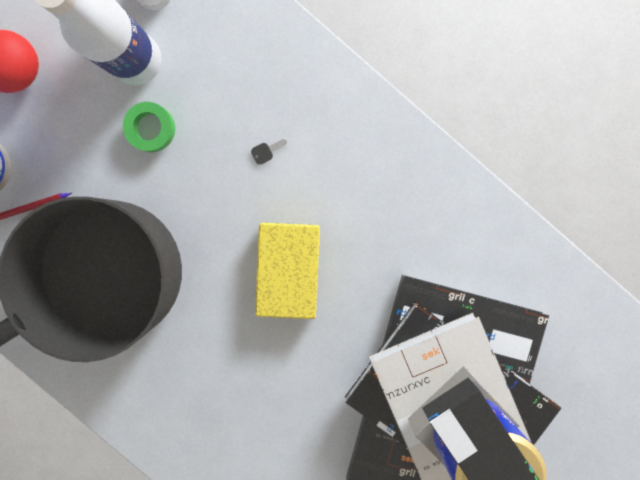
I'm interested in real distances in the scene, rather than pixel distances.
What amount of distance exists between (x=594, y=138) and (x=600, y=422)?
1.041 m

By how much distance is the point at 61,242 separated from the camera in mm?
731

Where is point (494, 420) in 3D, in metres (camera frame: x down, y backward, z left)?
(0.134, -0.469, -0.130)

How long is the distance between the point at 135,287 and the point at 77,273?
2.72 inches

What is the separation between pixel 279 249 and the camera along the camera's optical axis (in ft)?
2.312

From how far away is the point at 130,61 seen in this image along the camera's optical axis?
25.25 inches

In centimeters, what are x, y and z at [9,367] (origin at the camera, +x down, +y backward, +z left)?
(32.9, -162.5, 80.0)

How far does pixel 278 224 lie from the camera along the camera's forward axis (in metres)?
0.705

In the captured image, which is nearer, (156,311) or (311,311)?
(156,311)

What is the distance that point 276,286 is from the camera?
70.7 centimetres

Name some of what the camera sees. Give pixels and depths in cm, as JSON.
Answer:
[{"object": "pot", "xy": [87, 277], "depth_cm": 73.3}]

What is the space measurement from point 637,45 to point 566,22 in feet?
0.618

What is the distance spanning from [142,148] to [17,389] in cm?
119.0

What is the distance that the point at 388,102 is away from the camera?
0.728m

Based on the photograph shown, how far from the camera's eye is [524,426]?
671mm

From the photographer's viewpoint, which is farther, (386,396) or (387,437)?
(387,437)

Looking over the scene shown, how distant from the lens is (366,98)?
0.728 metres
